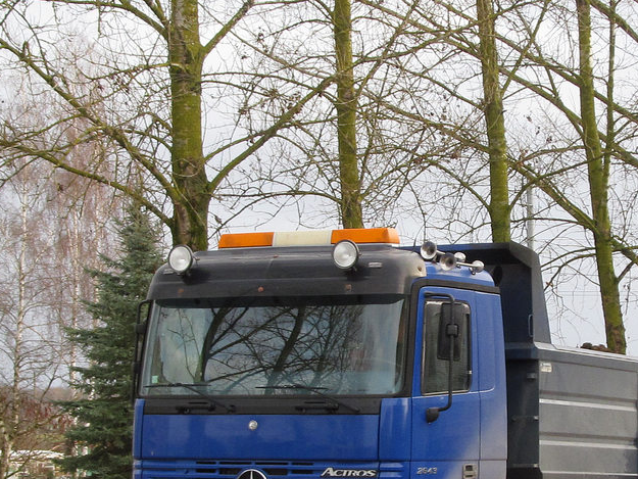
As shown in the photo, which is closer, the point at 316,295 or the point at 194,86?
the point at 316,295

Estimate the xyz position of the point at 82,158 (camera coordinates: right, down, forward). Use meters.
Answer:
(-3.91, -1.33, 20.93)

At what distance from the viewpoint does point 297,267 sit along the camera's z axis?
9372 mm

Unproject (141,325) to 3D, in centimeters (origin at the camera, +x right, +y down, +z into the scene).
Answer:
(-139, 67, 985)

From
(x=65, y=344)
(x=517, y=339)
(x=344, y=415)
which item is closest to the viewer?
(x=344, y=415)

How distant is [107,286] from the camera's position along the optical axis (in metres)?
29.4

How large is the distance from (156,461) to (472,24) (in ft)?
27.4

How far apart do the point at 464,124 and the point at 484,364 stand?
7.02 metres

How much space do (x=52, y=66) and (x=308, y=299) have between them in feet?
23.7

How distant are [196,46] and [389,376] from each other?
7581 millimetres

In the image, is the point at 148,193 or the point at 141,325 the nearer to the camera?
the point at 141,325

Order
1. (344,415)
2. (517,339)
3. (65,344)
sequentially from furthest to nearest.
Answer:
(65,344)
(517,339)
(344,415)

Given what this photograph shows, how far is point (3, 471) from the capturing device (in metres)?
37.1

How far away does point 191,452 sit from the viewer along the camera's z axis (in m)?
9.17

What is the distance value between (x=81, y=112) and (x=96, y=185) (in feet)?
5.42

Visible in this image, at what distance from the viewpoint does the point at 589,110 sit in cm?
1992

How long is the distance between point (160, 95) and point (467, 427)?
7.16m

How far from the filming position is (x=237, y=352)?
9286 mm

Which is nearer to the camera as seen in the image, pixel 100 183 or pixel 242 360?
pixel 242 360

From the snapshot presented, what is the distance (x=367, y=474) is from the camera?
8700mm

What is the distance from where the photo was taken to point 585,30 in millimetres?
18501

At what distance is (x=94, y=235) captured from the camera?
40.2 meters

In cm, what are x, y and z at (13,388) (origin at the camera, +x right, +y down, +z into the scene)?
(-915, 447, 3766)
